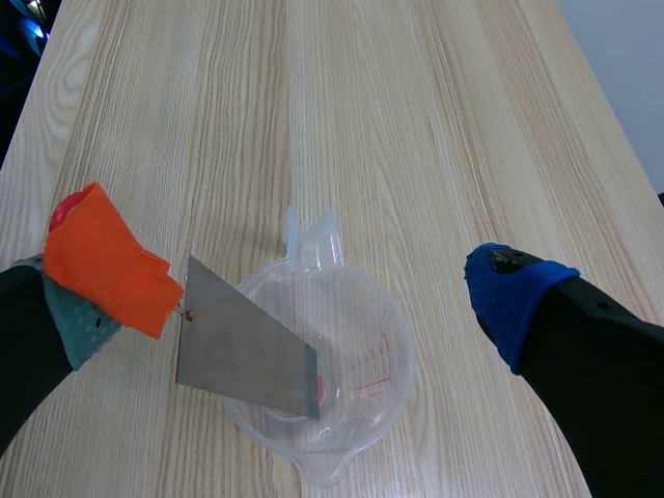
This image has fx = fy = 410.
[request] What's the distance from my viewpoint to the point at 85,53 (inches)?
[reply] 13.3
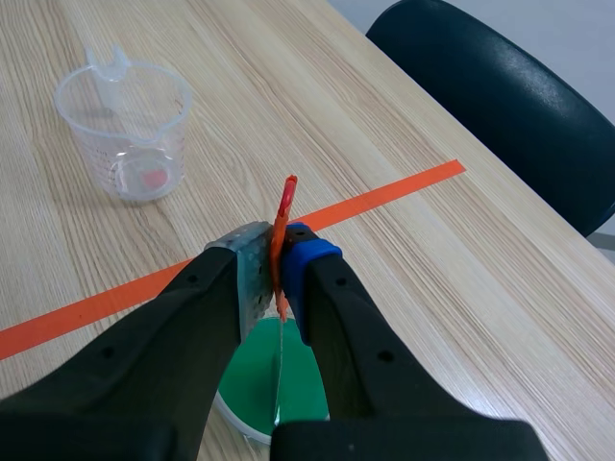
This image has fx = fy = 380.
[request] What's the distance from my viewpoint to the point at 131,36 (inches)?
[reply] 18.2
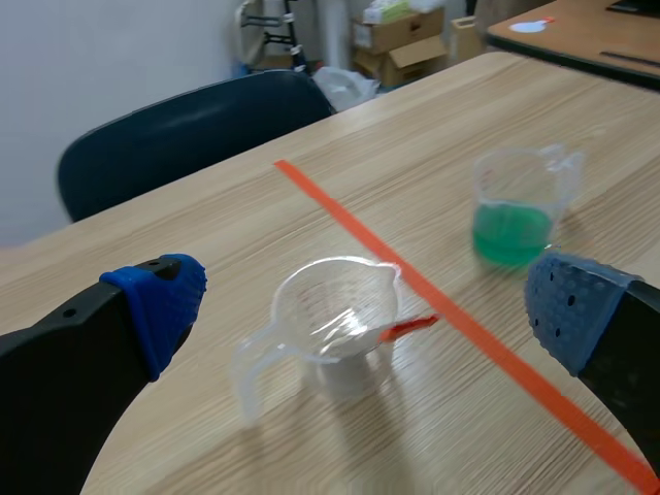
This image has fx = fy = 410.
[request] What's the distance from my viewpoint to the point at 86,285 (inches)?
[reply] 18.0
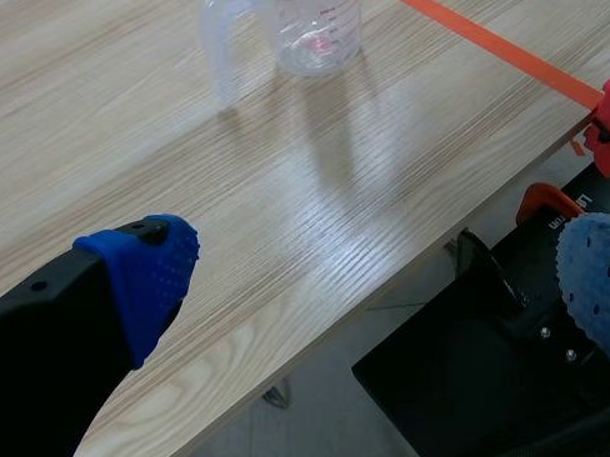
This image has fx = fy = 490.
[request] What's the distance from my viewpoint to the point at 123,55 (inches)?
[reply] 18.2
